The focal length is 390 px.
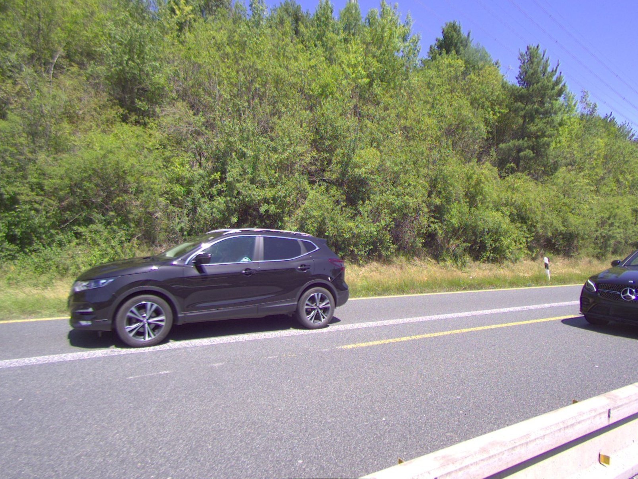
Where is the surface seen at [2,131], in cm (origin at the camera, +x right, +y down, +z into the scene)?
(-766, -252, 973)

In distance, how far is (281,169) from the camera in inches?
568

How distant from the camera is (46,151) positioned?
36.4 feet

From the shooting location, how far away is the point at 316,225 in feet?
46.2

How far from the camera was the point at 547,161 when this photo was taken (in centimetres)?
2698

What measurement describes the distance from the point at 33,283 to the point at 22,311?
1.76 meters

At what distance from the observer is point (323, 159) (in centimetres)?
1739

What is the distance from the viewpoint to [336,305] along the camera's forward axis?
691cm

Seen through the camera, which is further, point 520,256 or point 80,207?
point 520,256

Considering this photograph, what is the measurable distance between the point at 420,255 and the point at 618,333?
33.8 ft

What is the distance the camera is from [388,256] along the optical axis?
52.3ft

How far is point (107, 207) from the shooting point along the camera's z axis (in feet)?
37.4

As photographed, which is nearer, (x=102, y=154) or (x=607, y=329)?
(x=607, y=329)

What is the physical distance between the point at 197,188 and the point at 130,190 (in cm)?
211

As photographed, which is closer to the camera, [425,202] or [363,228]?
[363,228]

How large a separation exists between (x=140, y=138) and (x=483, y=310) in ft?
36.4

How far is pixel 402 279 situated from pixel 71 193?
9.81 meters

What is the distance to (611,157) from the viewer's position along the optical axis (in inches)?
1281

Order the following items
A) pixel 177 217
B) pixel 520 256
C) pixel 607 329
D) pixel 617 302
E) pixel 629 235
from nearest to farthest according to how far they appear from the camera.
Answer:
pixel 607 329 → pixel 617 302 → pixel 177 217 → pixel 520 256 → pixel 629 235

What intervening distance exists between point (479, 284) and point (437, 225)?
5001 mm

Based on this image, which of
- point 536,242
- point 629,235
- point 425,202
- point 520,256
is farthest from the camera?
point 629,235

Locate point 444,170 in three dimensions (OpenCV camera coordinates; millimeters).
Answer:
(5383, -2844, 16666)

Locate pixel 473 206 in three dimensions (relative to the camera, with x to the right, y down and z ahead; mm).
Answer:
(7096, -1465, 17887)
